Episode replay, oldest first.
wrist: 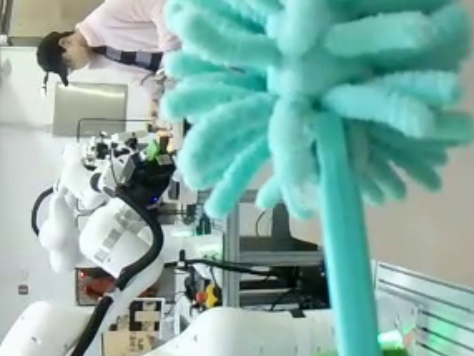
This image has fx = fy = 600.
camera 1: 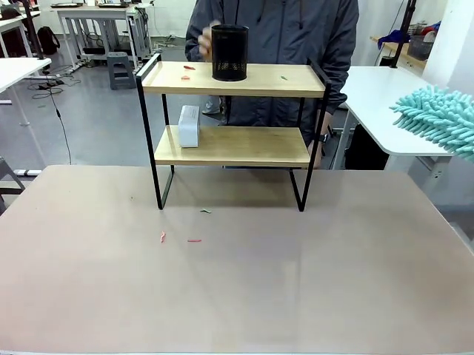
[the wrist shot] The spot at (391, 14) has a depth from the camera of 12.4 centimeters.
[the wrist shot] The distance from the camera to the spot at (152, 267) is 117.0 centimeters.
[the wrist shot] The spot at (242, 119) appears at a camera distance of 13.5 centimeters.
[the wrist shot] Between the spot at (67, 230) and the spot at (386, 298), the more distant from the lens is the spot at (67, 230).
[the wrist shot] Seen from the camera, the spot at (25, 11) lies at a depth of 589.8 centimeters.
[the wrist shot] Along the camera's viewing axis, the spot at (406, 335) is 100.3 centimeters out.
